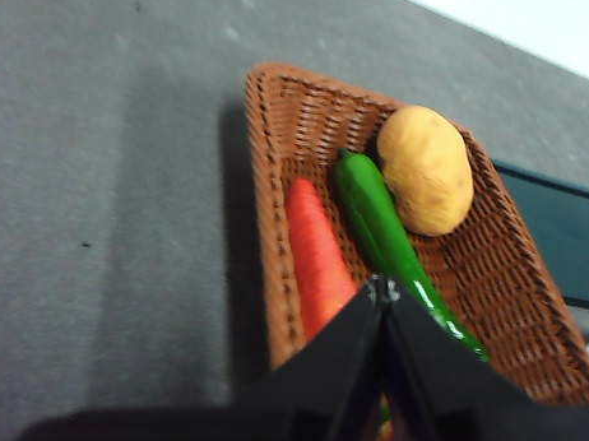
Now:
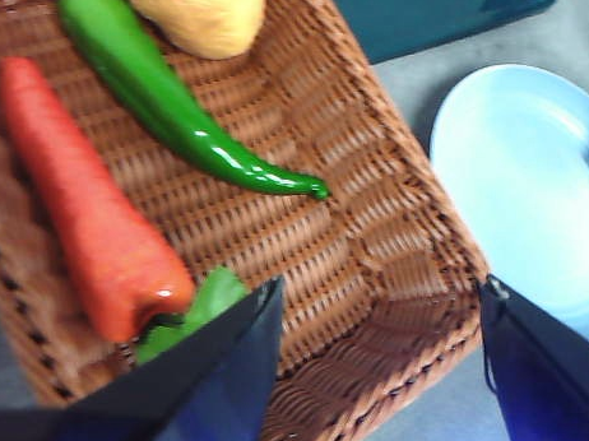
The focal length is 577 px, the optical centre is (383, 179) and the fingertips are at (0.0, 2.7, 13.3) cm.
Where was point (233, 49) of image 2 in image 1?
[442, 226]
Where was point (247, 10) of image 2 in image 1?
[461, 202]
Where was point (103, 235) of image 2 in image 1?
[334, 284]
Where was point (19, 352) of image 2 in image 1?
[276, 316]
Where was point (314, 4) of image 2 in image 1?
[508, 215]
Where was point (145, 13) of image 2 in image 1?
[391, 185]
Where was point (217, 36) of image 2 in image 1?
[435, 212]
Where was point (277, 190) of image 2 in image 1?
[451, 335]
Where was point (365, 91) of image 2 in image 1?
[540, 280]
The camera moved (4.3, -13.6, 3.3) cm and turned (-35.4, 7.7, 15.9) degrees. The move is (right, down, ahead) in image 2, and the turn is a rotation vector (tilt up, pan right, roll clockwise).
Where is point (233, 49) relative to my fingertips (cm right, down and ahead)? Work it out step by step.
Same point in image 1: (442, 226)
Lens distortion: small
Corrected for the turn = (442, 226) rotated by (35.4, -7.7, -15.9) degrees = (322, -169)
Parallax in y = -169 − 49 = -218 px
Pixels from centre = -169 − 179 = -348 px
Depth = (focal length × move down − pixels from centre × move ahead) / parallax = (577 × (-13.6) − (-348) × 3.3) / (-218) = (-7847.2 − (-1148.4)) / (-218) = -6698.8 / (-218) = 30.7 cm
Right of the camera = (x − centre x) × depth / focal length = (233 − 383) × 30.7 / 577 = -8.0 cm
Down from the camera = (y − centre y) × depth / focal length = (49 − 179) × 30.7 / 577 = -6.9 cm
Offset = (right, down, depth) − fingertips = (-8.0, -6.9, 30.7) − (0.0, 2.7, 13.3) = (-8.0, -9.6, 17.4) cm
Between the fingers? no
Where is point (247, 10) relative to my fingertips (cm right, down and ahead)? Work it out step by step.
Same point in image 1: (461, 202)
Lens distortion: small
Corrected for the turn = (461, 202) rotated by (35.4, -7.7, -15.9) degrees = (336, -208)
Parallax in y = -208 − 10 = -218 px
Pixels from centre = -208 − 179 = -387 px
Depth = (focal length × move down − pixels from centre × move ahead) / parallax = (577 × (-13.6) − (-387) × 3.3) / (-218) = (-7847.2 − (-1277.1)) / (-218) = -6570.1 / (-218) = 30.1 cm
Right of the camera = (x − centre x) × depth / focal length = (247 − 383) × 30.1 / 577 = -7.1 cm
Down from the camera = (y − centre y) × depth / focal length = (10 − 179) × 30.1 / 577 = -8.8 cm
Offset = (right, down, depth) − fingertips = (-7.1, -8.8, 30.1) − (0.0, 2.7, 13.3) = (-7.1, -11.5, 16.8) cm
Between the fingers? no
